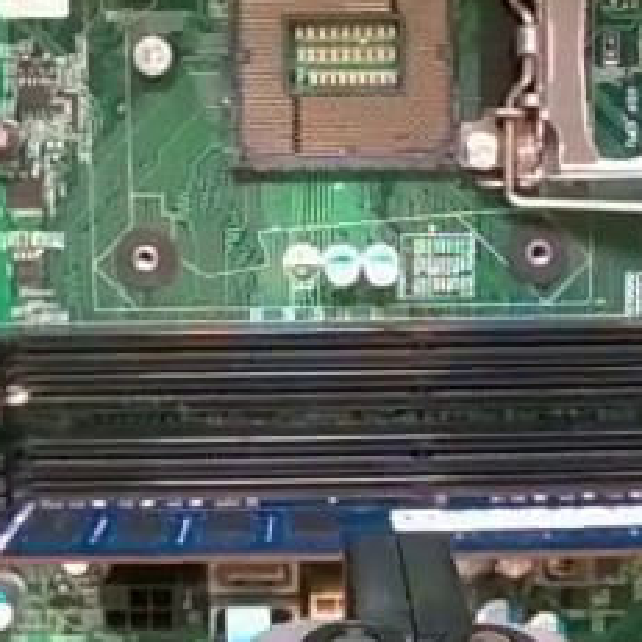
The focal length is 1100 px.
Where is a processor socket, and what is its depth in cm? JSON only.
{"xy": [343, 51], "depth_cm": 20.4}
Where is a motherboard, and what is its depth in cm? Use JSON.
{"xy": [123, 143], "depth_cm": 20.6}
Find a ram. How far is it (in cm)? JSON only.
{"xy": [593, 526], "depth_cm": 18.8}
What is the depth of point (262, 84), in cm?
20.4
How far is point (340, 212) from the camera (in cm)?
20.8
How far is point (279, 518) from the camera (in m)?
0.197
